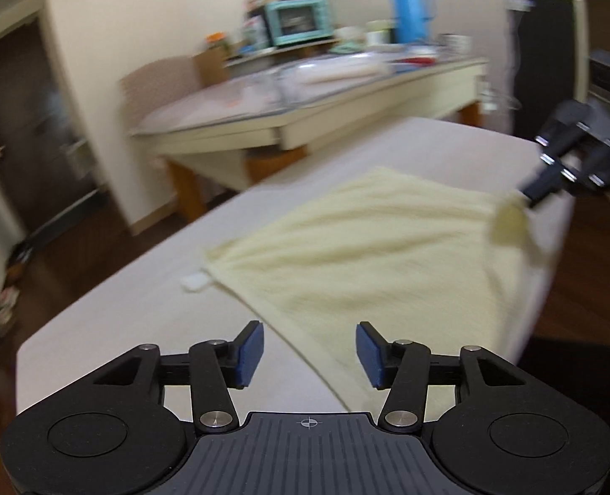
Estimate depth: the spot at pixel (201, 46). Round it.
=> about 153 centimetres
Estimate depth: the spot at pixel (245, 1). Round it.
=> about 155 centimetres
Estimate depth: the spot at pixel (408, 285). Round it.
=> about 25 centimetres
